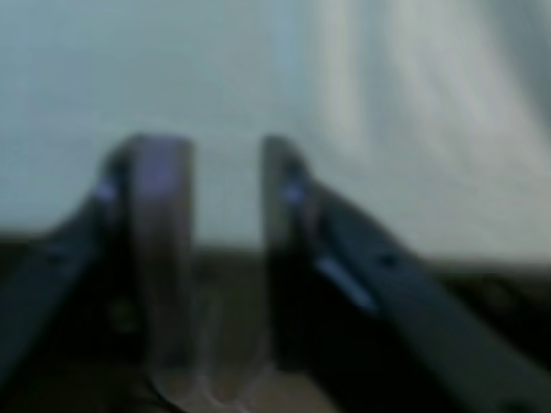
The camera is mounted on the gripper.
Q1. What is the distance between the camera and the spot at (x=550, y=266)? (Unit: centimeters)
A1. Estimated at 23.9 centimeters.

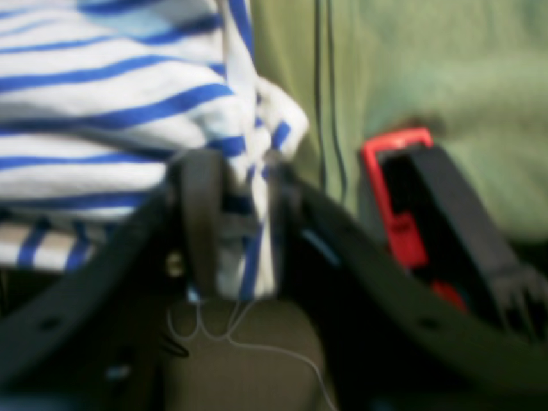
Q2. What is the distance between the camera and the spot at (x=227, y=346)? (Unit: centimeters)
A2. Estimated at 86.5 centimeters.

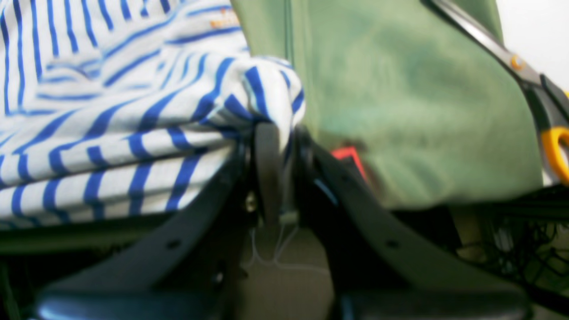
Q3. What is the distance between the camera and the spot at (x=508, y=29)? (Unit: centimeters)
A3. Estimated at 19.9 centimeters.

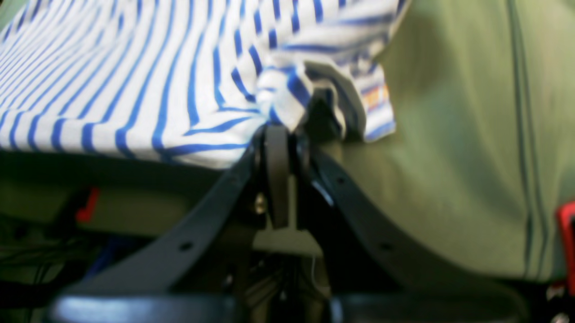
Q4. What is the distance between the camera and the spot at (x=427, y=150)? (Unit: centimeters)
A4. Estimated at 17.3 centimeters.

